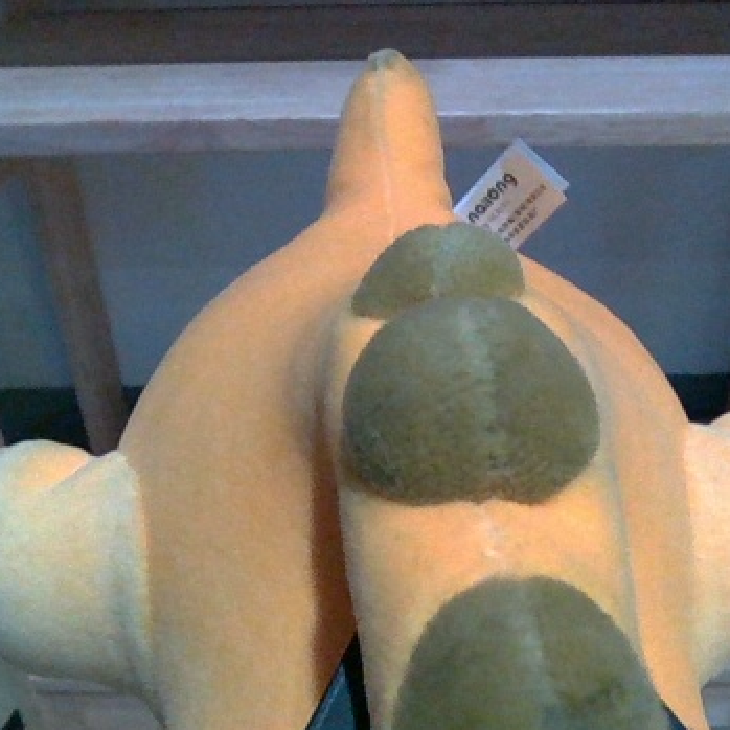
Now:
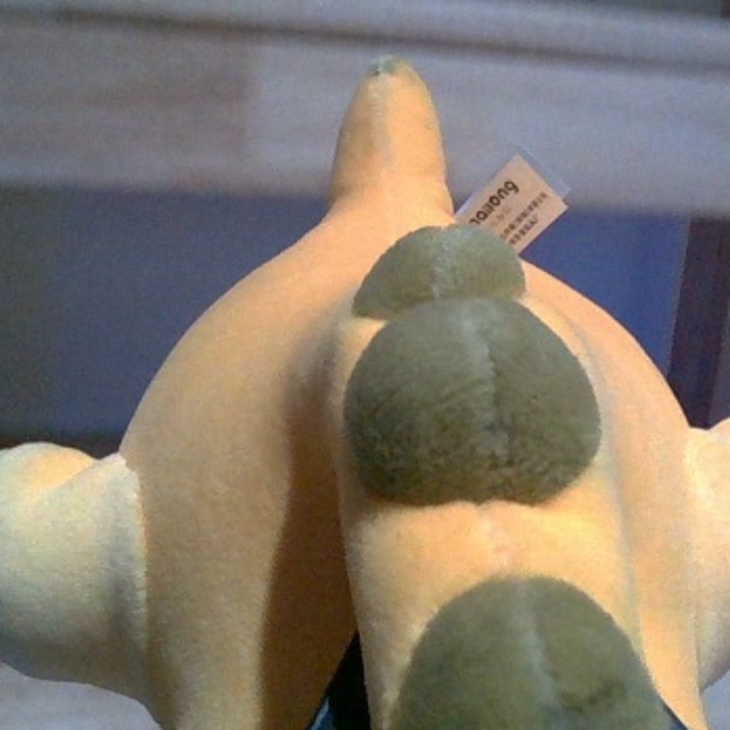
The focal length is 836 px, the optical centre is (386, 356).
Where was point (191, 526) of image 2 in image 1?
moved
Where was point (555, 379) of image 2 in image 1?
moved
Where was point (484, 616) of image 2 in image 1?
on the gripper
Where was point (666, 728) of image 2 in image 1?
on the gripper
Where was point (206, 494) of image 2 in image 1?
moved
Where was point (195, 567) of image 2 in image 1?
moved
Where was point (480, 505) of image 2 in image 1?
moved
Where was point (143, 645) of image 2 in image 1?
moved
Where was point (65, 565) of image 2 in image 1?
moved
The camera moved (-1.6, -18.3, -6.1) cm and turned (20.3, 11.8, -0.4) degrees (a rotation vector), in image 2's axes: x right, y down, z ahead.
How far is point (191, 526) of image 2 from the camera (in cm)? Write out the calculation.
Match in image 1: it moved, so can't triangulate
Depth by eye ≈ 12.9 cm
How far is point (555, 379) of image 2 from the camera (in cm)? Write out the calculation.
Match in image 1: it moved, so can't triangulate
Depth by eye ≈ 7.2 cm
